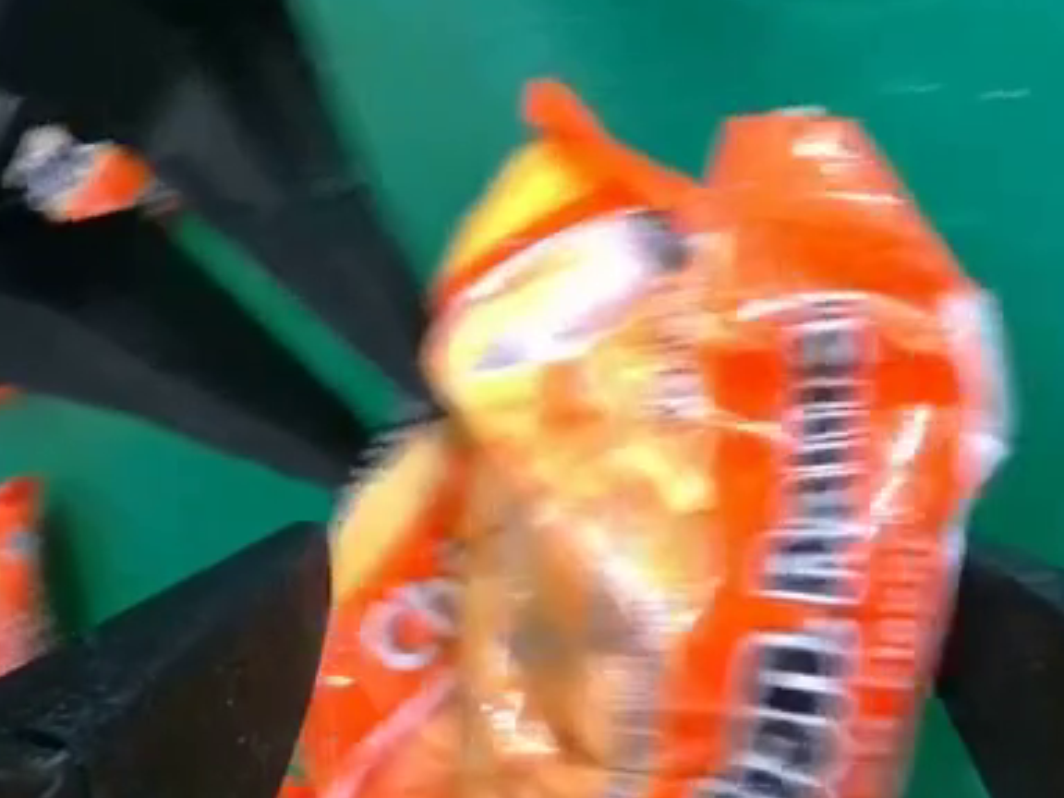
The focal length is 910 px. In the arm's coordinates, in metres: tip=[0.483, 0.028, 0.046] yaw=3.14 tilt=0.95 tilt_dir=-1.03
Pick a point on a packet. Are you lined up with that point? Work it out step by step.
Packet: pixel (674, 502)
Spot straight below the gripper: (643, 572)
Offset right in the image: about 0.009 m
Offset up in the image: about 0.005 m
Image right, in the arm's axes = (cos(yaw), sin(yaw)) = (cos(3.14), sin(3.14)) = (-1.000, 0.002)
Image up, in the arm's axes = (-sin(yaw), cos(yaw)) = (-0.002, -1.000)
Move = offset right * image right + offset up * image up = 0.009 * (-1.000, 0.002) + 0.005 * (-0.002, -1.000) = (-0.009, -0.005) m
New position = tip + move = (0.483, 0.028) + (-0.009, -0.005) = (0.474, 0.023) m
Length of the move = sqrt((-0.009)^2 + (-0.005)^2) = 0.010 m
Lined up (within 0.02 m)? 0.010 < 0.02, so yes
